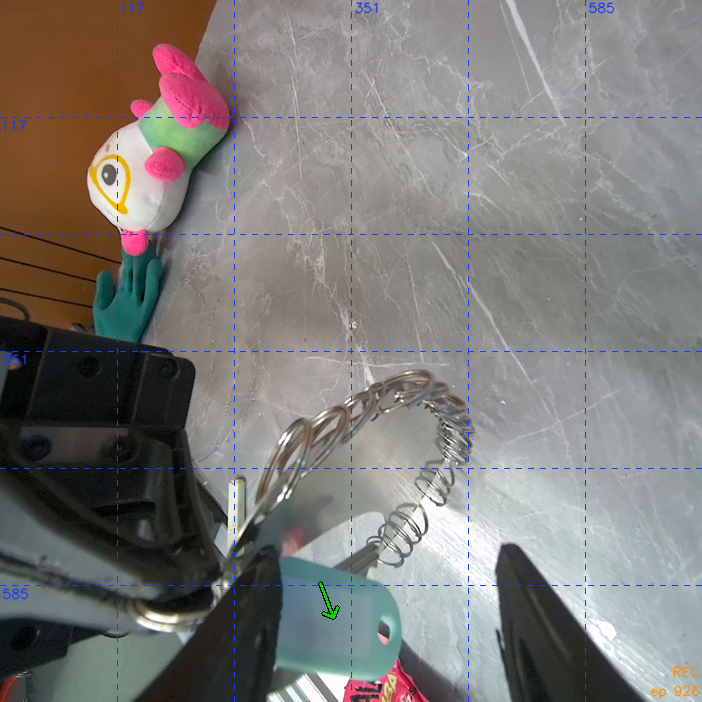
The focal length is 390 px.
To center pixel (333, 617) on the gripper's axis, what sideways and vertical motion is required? Left 1.5 centimetres, down 1.6 centimetres
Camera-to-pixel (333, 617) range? 10.0 centimetres
